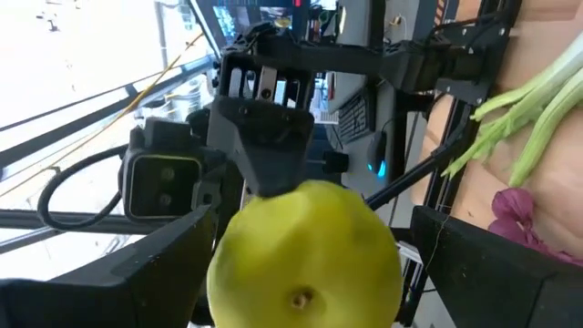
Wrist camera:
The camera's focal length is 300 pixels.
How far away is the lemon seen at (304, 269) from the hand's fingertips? about 0.9 in
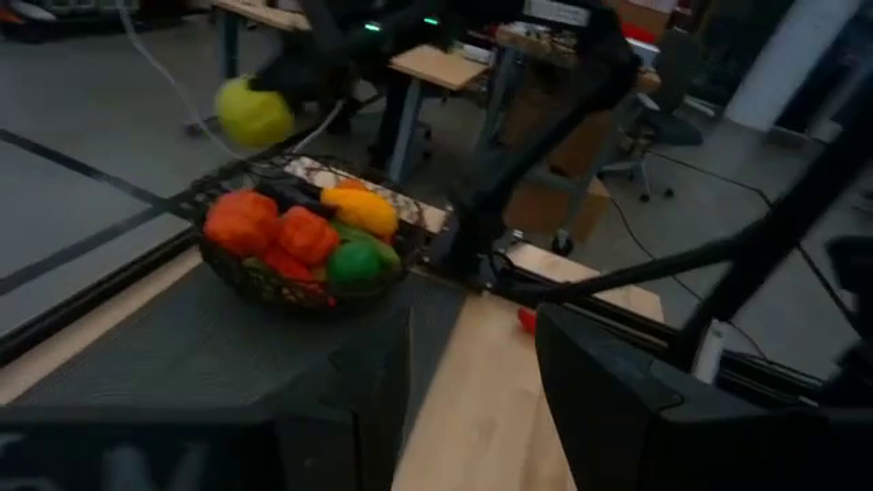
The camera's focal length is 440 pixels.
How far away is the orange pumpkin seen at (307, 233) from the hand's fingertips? about 17.5 in
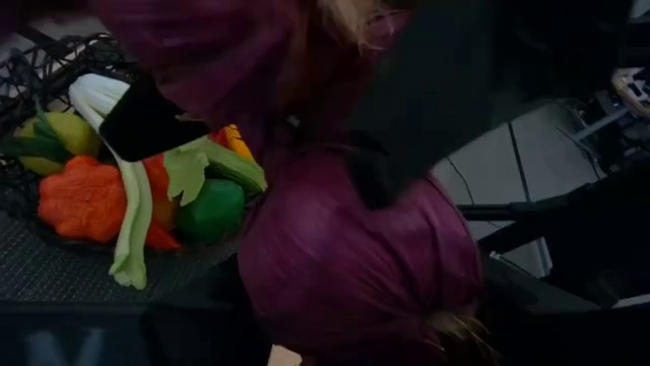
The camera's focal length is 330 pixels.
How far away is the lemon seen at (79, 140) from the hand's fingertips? about 14.8 in
